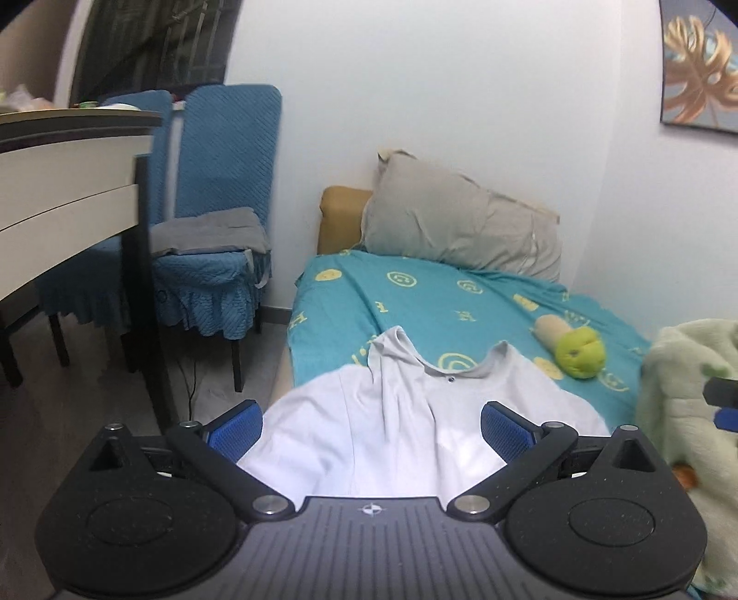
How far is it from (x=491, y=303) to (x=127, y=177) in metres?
0.85

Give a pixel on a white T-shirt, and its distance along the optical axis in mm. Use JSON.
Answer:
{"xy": [392, 416], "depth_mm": 397}

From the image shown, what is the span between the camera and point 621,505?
4.8cm

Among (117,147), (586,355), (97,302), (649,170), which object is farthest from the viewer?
(649,170)

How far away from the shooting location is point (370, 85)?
37.86 inches

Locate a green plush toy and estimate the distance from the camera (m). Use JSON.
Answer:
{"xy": [579, 353], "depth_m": 0.601}

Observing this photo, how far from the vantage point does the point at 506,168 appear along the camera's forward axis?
3.626 feet

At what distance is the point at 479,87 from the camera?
96.9 centimetres

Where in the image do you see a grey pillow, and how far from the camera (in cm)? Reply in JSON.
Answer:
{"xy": [461, 226], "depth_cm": 98.7}

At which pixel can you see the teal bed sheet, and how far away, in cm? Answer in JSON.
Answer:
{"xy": [438, 296], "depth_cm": 82.4}

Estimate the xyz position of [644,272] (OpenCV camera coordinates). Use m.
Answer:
(0.978, -0.179, 0.944)

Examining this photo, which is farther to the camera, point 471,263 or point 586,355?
point 471,263

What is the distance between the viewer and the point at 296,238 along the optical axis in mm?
1192

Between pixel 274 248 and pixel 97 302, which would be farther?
pixel 274 248

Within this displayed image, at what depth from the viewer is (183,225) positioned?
0.90 meters

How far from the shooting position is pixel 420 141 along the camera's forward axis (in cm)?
105.6

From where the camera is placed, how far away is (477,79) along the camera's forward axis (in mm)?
955

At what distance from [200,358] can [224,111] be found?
2.785ft

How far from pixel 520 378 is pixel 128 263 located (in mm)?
697

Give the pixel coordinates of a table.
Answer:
[69, 176]

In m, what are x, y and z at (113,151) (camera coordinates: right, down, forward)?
(-0.380, -0.248, 0.347)

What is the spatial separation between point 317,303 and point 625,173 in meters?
1.28
